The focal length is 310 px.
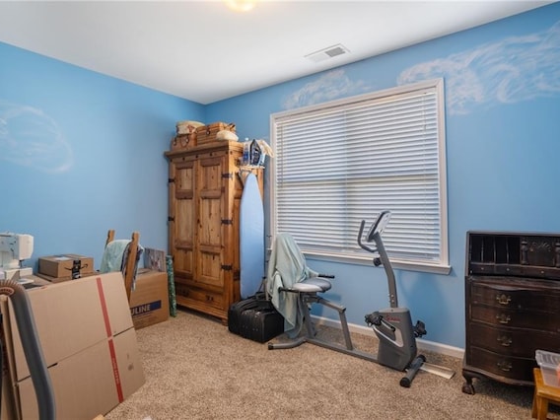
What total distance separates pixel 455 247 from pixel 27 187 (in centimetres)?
381

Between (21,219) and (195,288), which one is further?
(195,288)

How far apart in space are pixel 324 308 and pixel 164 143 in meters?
2.80

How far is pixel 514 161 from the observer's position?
2335 millimetres

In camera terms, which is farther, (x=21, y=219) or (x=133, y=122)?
(x=133, y=122)

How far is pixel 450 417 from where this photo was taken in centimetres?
183

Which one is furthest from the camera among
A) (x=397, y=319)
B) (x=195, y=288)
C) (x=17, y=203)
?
(x=195, y=288)

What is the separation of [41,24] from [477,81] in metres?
3.47

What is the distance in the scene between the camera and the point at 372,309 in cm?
299

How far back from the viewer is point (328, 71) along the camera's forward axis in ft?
10.7

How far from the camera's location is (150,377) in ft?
7.49

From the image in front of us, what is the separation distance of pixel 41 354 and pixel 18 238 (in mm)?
1964

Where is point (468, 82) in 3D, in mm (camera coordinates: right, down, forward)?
(1514, -1023, 2498)

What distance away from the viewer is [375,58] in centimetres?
297

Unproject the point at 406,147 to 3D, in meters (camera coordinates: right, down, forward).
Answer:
(1.14, -0.56, 2.82)

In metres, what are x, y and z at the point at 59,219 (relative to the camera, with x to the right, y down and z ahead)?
(-2.17, 0.09, 3.12)

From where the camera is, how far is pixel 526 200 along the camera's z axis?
90.0 inches

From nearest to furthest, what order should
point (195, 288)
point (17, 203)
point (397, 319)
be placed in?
point (397, 319)
point (17, 203)
point (195, 288)

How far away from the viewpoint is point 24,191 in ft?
9.49

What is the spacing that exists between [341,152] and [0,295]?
9.36ft

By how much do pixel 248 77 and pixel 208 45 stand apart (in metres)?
0.73

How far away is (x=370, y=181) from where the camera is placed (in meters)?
3.03
